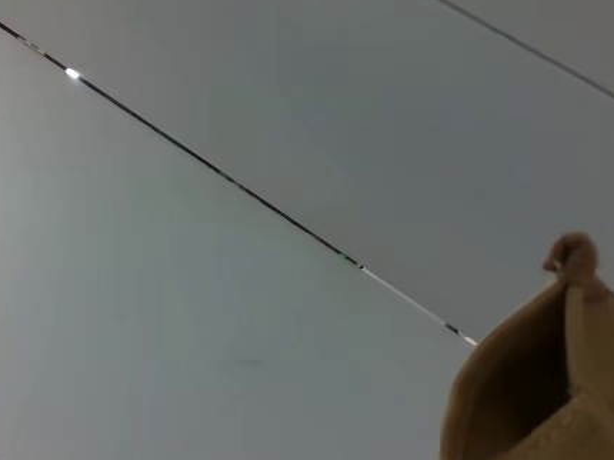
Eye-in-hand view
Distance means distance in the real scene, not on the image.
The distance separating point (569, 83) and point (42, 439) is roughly 21.8 in.
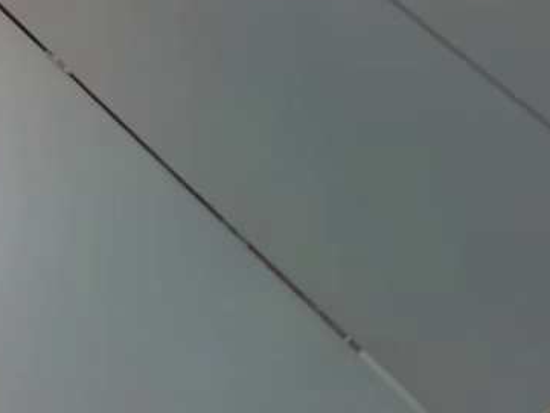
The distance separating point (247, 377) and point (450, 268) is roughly 9.6 in.
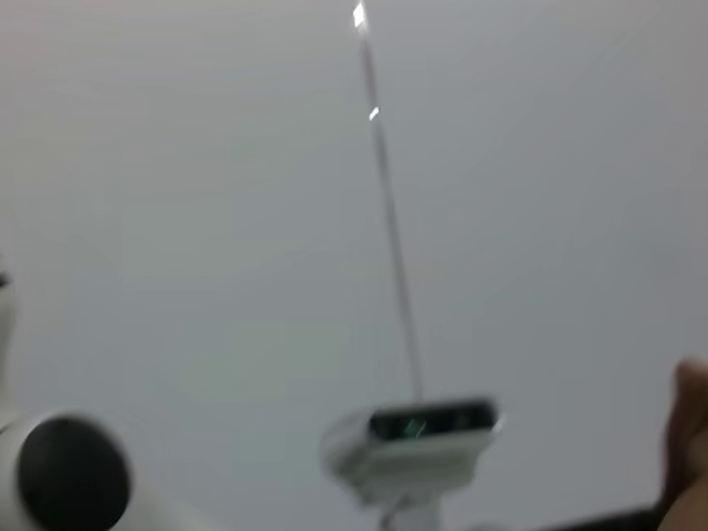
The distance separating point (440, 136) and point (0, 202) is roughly 14.1 in.
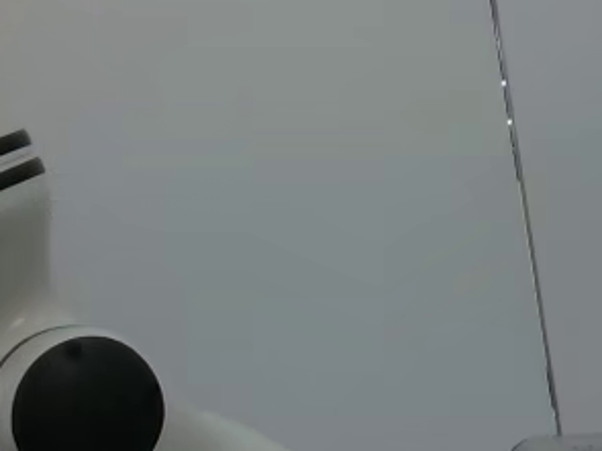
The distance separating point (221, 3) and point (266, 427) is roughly 11.2 in.
